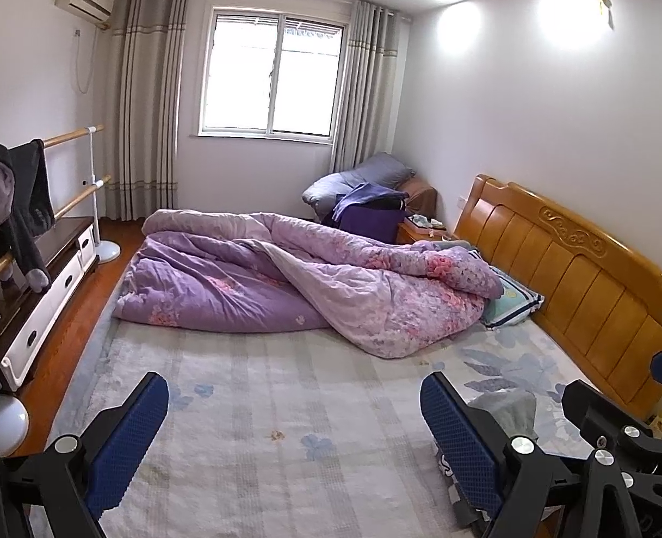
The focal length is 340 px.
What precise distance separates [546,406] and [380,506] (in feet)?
2.724

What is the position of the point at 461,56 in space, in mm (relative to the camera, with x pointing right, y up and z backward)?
(1143, 1792, -2248)

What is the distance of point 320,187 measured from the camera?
10.049 ft

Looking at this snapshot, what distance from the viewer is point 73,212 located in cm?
213.0

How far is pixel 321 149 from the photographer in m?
3.295

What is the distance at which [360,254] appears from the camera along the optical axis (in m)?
1.547

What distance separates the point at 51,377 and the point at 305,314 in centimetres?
144.2

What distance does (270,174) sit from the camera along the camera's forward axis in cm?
327.6

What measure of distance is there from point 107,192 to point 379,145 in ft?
9.858

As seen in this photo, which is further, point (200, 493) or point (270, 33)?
point (270, 33)

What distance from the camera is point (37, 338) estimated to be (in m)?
1.263

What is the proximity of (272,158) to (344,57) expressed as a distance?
1.312m

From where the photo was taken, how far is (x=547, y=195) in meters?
1.643

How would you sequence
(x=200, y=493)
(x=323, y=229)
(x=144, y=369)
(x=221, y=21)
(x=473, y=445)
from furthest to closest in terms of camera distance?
(x=221, y=21) > (x=323, y=229) > (x=144, y=369) > (x=200, y=493) > (x=473, y=445)

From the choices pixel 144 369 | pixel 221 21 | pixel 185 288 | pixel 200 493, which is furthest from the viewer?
pixel 221 21

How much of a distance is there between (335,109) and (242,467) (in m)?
3.250

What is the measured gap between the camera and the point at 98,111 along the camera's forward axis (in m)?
2.385

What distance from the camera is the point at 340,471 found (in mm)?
744

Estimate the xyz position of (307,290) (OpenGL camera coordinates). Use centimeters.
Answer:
(-9.2, -8.3, -128.1)

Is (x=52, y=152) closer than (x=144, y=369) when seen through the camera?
No

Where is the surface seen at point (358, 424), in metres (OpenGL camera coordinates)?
(0.089, -0.450, -0.898)

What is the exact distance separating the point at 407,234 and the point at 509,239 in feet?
3.002
